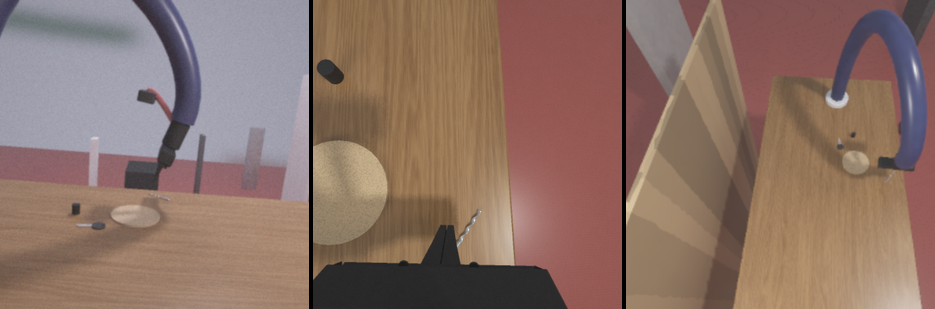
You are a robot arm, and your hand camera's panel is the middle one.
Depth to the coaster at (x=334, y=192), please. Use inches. around 7.9 in
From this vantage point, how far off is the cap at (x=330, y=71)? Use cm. around 20.2 cm
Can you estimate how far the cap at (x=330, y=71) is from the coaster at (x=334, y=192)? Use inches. around 4.4 in
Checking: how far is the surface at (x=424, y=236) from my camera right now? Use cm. around 20.3 cm
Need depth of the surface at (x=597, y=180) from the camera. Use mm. around 1077 mm
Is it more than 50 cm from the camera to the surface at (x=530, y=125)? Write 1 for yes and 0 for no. 1
